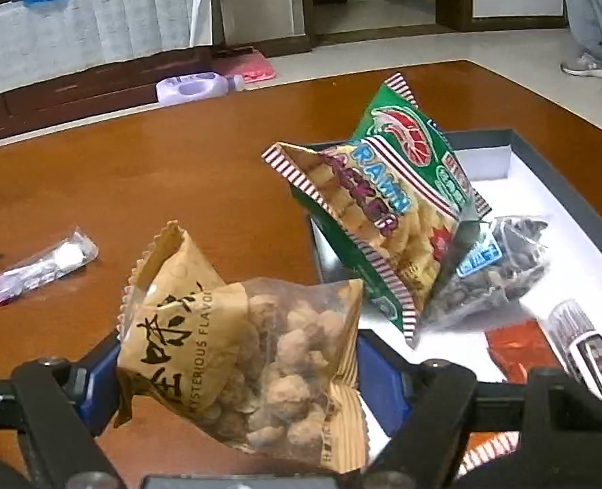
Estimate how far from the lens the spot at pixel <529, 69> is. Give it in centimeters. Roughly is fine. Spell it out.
two hundred twenty centimetres

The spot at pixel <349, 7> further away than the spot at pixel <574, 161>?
yes

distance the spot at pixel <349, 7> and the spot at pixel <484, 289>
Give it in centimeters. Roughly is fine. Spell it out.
three hundred sixty-six centimetres

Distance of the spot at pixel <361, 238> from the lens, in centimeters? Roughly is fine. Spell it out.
twenty-five centimetres

